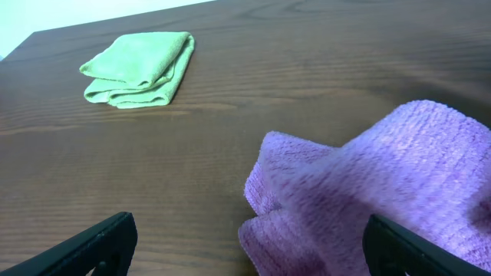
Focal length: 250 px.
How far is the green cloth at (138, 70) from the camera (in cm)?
37.1
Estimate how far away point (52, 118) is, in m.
0.359
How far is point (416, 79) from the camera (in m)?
0.292
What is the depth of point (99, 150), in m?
0.303
